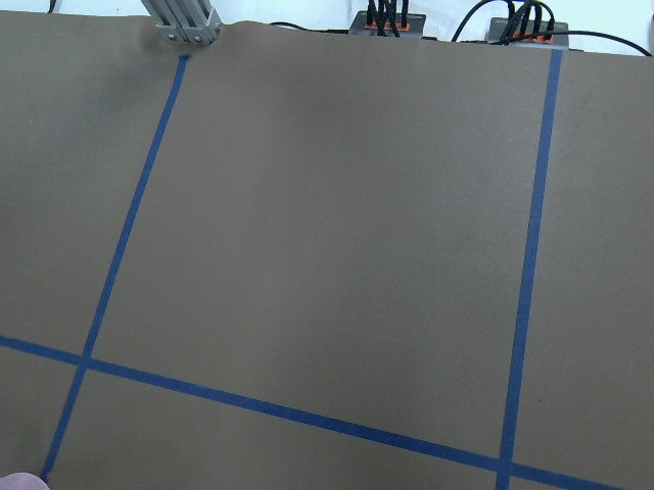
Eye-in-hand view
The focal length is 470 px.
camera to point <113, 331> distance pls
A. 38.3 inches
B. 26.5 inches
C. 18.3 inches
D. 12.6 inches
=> C
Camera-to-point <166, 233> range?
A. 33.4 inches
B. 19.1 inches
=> B
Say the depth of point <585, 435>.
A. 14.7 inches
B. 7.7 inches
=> A
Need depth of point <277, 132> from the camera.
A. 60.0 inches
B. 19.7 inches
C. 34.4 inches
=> B
